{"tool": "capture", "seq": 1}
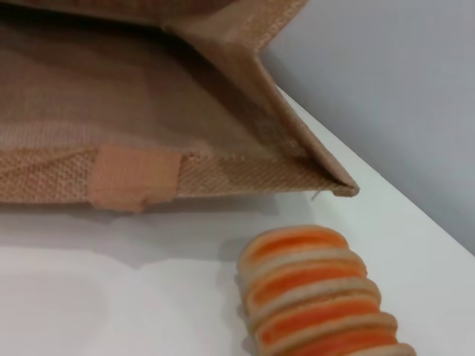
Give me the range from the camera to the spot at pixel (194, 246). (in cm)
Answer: The camera is 22.3 cm from the spot at pixel (194, 246).
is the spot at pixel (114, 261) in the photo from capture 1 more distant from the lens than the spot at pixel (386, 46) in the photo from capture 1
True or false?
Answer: False.
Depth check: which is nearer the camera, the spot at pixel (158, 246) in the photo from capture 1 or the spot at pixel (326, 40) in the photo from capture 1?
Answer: That's the spot at pixel (158, 246) in the photo from capture 1.
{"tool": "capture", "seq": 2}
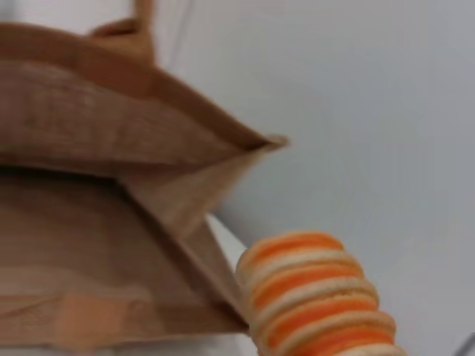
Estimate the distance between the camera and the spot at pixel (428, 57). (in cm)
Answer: About 35.8 cm.
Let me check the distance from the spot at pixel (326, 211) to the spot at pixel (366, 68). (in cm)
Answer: I'd say 13.7 cm.
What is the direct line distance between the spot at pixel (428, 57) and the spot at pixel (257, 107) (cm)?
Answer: My estimate is 17.5 cm.
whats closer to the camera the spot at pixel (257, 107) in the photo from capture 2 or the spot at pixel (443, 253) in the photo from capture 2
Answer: The spot at pixel (443, 253) in the photo from capture 2 is the nearer one.
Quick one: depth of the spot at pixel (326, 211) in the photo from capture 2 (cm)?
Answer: The spot at pixel (326, 211) in the photo from capture 2 sits about 43.5 cm away.
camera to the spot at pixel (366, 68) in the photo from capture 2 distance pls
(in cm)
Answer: Roughly 39.1 cm.
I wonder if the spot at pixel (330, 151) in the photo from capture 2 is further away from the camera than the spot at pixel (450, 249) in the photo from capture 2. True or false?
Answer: True.
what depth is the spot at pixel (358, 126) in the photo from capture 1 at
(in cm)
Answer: Close to 40.4 cm.
